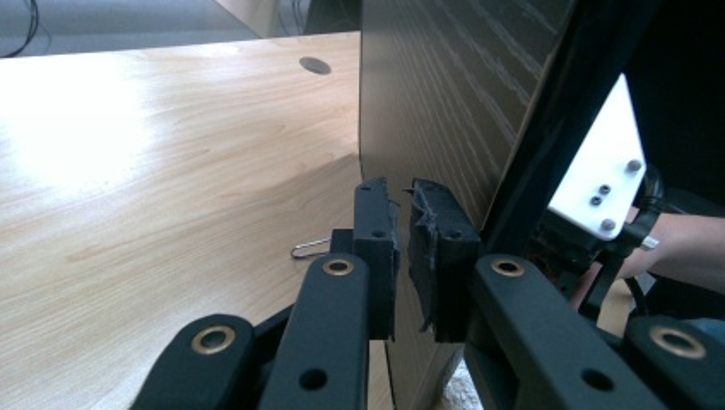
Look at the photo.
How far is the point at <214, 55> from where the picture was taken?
approx. 48.0 cm
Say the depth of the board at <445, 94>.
approx. 12.4 cm
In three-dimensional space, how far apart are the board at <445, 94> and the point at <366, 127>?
approx. 22.7 cm
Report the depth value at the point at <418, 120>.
approx. 17.5 cm
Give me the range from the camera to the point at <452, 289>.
approx. 8.2 cm
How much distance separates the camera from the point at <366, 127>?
approx. 34.7 cm
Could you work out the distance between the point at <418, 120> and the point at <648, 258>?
approx. 22.2 cm
